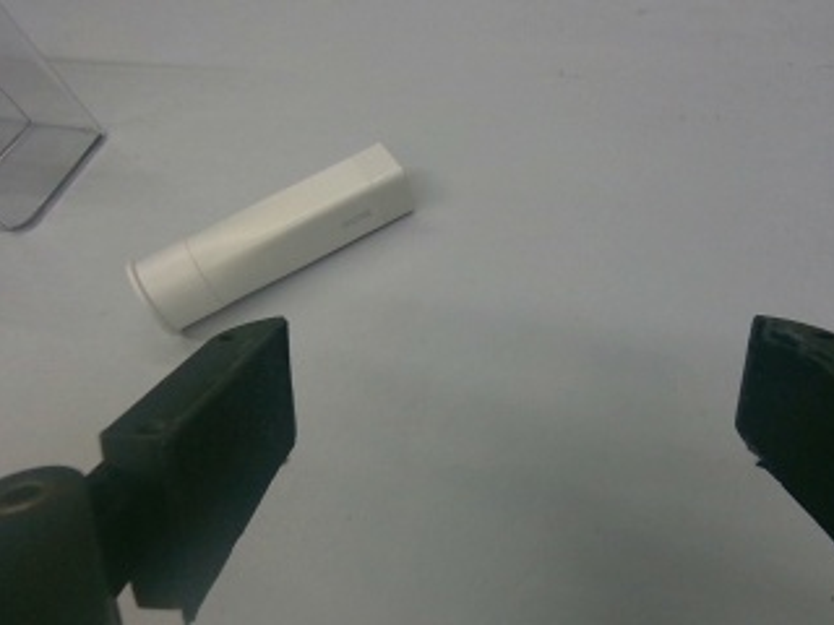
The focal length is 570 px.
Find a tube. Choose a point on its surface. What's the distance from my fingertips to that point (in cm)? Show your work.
Where the fingertips would meet: at (506, 355), depth ≈ 11.2 cm
Tube: at (274, 235), depth ≈ 17.2 cm
Forward = object depth - fingertip depth = 17.2 - 11.2 = 6.0 cm
Right of the fingertips ≈ -6.6 cm
Down from the fingertips ≈ -3.2 cm
Total distance = √(forward² + right² + down²) = √(6.0² + (-6.6)² + (-3.2)²) = 9.5 cm
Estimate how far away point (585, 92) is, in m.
0.218
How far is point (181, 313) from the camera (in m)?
0.168
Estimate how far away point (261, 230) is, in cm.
17.2
